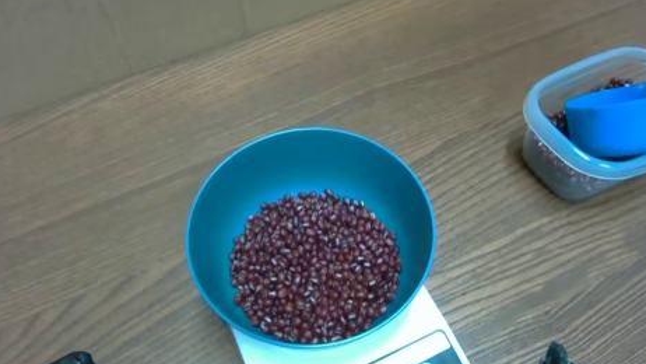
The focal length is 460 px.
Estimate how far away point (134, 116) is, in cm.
50.5
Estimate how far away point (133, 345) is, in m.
0.371
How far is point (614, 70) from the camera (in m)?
0.444
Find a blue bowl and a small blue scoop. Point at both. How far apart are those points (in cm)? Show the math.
Blue bowl: at (304, 160), depth ~ 36.8 cm
Small blue scoop: at (624, 119), depth ~ 36.3 cm
Gap across the image ~ 26.0 cm
Depth gap = 36.8 - 36.3 = 0.5 cm
Distance = sqrt(gap across the image**2 + depth gap**2) = sqrt(26.0**2 + 0.5**2) = 26.0 cm
